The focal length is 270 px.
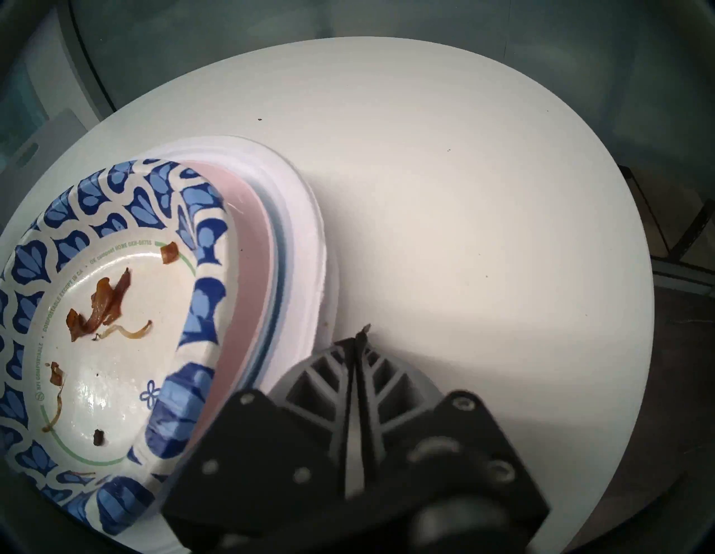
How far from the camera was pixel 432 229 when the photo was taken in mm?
169

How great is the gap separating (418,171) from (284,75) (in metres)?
0.330

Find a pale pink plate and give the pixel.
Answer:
[247,240]

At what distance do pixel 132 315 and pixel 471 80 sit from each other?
41.4 cm

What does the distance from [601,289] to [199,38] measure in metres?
1.032

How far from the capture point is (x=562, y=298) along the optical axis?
131 millimetres

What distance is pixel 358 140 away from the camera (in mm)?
242

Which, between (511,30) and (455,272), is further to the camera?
(511,30)

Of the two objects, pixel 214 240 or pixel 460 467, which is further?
pixel 214 240

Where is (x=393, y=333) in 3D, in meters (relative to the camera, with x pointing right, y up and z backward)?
(0.020, -0.031, -0.134)

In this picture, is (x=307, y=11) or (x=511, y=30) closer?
(x=511, y=30)

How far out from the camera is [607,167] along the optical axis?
18.6 centimetres

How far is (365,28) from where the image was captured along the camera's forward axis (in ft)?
1.839

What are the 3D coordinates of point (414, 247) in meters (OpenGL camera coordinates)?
(0.036, 0.014, -0.163)

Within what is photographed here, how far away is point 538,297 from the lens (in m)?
0.134

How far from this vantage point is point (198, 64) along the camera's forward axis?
2.345 feet

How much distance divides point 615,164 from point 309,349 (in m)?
0.281

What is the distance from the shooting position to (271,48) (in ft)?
1.732
